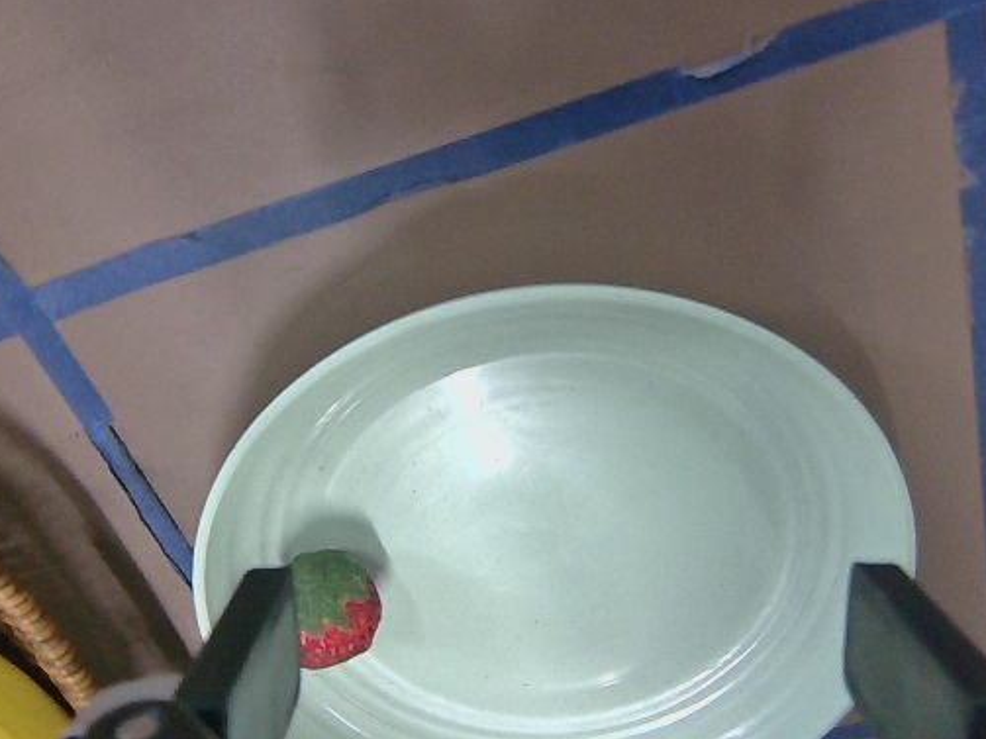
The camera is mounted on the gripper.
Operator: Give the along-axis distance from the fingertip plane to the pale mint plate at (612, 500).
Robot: The pale mint plate is 0.097 m ahead.
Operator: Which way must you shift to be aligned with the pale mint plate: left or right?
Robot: Pretty sure it's right.
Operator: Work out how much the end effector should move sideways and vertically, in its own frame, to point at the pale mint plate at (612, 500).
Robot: The gripper should go 0.017 m right and 0.021 m down.
